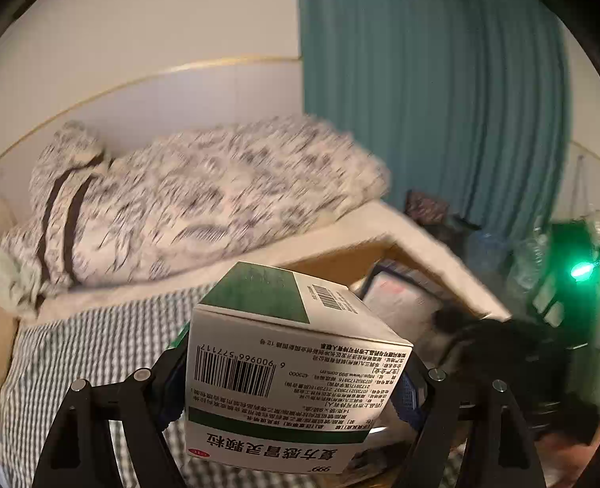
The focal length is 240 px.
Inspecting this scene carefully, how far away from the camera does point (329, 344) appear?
0.067 meters

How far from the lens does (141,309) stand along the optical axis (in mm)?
423

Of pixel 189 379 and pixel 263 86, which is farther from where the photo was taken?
pixel 263 86

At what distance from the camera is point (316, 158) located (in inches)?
27.19

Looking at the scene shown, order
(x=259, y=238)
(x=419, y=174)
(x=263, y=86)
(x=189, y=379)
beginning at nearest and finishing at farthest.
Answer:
1. (x=189, y=379)
2. (x=259, y=238)
3. (x=263, y=86)
4. (x=419, y=174)

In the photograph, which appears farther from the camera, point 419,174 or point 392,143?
point 419,174

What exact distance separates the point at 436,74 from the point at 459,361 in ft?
6.391

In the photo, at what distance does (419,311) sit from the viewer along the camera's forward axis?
20.1 cm

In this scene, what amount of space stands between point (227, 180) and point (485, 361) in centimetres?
62.1

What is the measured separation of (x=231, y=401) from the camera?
66 mm

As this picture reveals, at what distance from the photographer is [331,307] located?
91 millimetres

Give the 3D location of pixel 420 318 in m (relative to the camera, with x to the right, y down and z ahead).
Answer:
(0.112, 0.066, 0.198)

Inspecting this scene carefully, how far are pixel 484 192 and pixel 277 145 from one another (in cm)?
192.1

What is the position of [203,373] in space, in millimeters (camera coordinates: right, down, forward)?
(-30, 40, 64)

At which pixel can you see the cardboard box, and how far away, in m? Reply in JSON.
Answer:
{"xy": [338, 263], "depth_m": 0.334}

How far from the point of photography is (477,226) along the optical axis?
1.809m

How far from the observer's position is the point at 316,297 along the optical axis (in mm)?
101

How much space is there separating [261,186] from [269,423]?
0.583 metres
